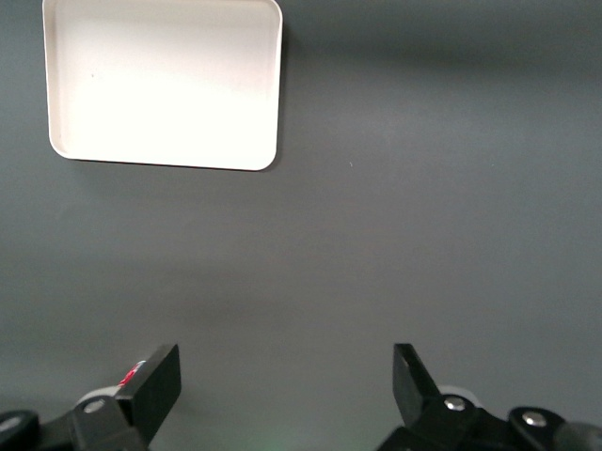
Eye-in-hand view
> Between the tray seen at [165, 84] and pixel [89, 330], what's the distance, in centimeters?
46.2
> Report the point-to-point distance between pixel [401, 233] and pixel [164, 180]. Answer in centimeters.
41.3
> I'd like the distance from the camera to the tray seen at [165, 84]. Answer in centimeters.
58.6
